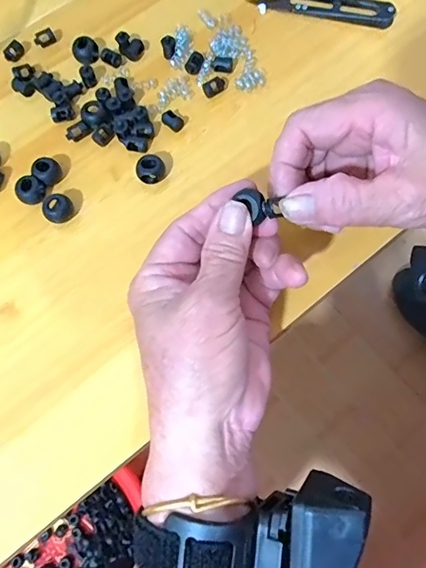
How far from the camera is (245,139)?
0.947 feet

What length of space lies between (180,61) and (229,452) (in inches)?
9.93

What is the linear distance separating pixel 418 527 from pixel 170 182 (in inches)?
23.19

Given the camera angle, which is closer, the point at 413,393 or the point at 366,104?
the point at 366,104

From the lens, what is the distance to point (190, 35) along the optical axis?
0.315 meters

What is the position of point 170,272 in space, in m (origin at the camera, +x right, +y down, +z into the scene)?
(-0.020, -0.005, 0.215)

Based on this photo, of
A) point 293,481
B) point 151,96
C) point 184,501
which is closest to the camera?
point 184,501

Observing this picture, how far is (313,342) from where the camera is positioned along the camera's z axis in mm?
727

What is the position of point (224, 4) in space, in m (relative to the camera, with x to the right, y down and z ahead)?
(0.008, -0.201, 0.327)

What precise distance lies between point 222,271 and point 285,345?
1.787ft

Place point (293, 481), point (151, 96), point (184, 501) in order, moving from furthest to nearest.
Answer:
point (293, 481), point (151, 96), point (184, 501)

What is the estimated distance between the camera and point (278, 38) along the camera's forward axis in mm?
311

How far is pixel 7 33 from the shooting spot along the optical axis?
33.0cm

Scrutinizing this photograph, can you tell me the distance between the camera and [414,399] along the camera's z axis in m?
0.690

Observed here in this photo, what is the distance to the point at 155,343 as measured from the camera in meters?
0.190

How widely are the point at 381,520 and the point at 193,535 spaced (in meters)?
0.543

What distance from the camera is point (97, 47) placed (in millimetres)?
313

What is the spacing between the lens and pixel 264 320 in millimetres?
230

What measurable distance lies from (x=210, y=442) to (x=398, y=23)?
0.300m

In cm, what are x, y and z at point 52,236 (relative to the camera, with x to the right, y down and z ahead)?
(-9.7, -2.9, 27.5)

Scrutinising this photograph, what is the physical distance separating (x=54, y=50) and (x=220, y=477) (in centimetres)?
30.2

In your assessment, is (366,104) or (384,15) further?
(384,15)
